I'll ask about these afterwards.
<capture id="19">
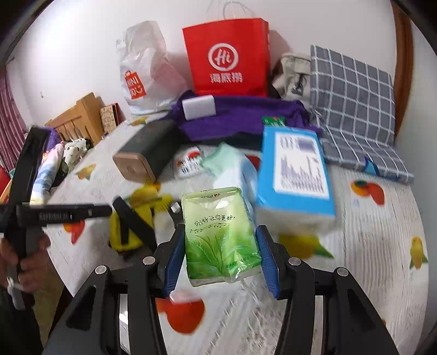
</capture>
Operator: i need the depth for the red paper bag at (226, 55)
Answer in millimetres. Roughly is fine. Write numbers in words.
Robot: Three hundred fifty-six millimetres
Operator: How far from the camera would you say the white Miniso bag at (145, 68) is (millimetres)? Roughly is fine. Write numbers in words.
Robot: Three hundred sixty-two millimetres
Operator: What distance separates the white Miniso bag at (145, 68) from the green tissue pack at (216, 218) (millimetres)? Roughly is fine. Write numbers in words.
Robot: Four hundred eighty-eight millimetres
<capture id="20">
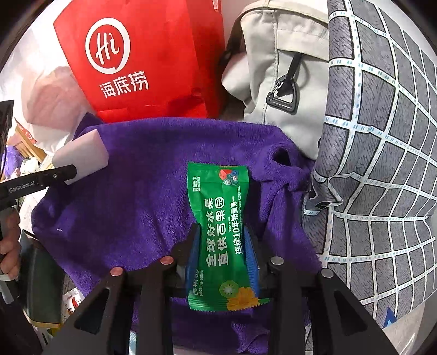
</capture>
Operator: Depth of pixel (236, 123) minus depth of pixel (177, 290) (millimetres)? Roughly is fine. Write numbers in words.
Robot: One hundred sixteen millimetres
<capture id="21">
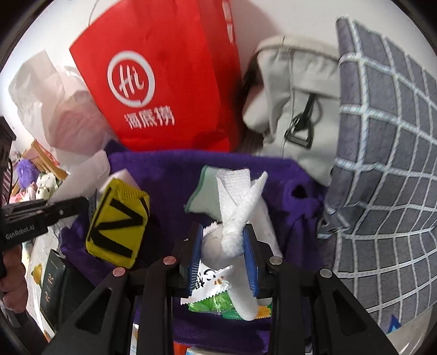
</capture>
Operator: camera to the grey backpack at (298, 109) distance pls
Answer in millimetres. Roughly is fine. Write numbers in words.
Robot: One hundred fifty-eight millimetres
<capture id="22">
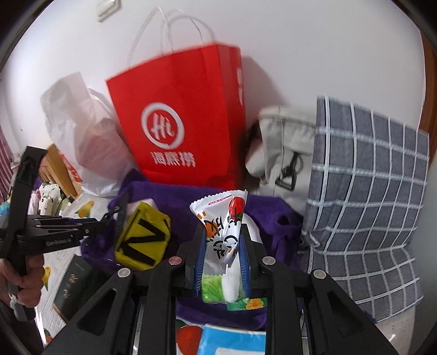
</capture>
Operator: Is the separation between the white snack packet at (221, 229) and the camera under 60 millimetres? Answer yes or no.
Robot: No
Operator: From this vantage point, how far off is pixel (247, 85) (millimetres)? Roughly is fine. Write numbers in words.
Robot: Two hundred eighty-six millimetres
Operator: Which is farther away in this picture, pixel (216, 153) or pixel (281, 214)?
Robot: Pixel (216, 153)
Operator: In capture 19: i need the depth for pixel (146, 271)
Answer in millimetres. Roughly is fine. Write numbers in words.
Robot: Sixty-eight millimetres
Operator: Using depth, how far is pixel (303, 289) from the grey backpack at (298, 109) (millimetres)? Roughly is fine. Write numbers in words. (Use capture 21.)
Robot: One hundred sixty-nine millimetres
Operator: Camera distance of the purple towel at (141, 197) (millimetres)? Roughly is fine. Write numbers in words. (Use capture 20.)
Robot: One hundred seventy-four millimetres
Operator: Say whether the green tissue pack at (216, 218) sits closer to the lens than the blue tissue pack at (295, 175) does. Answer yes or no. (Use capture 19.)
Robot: Yes
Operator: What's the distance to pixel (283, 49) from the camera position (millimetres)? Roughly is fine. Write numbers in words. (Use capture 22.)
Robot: Two hundred twenty millimetres
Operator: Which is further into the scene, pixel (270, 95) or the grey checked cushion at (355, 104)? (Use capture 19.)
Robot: Pixel (270, 95)
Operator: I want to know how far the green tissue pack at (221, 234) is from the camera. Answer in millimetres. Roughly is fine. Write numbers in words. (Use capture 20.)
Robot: One hundred eleven millimetres
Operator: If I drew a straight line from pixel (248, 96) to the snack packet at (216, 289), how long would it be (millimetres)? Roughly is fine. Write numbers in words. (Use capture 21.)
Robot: Two hundred twenty-seven millimetres
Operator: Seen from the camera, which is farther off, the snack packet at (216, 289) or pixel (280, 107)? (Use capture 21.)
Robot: Pixel (280, 107)
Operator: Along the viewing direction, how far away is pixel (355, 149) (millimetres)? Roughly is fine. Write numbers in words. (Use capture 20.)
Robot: Eighty-nine millimetres
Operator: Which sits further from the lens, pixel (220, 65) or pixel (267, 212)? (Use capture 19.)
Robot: Pixel (220, 65)
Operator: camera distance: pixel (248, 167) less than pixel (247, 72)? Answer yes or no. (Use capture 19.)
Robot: Yes
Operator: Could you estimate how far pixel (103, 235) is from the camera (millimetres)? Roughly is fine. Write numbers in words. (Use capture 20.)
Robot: One hundred fifty-two millimetres
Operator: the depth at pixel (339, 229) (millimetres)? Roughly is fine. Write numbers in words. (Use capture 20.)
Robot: One hundred eighteen millimetres
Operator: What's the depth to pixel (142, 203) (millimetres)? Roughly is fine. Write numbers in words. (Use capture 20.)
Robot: One hundred sixty-nine millimetres
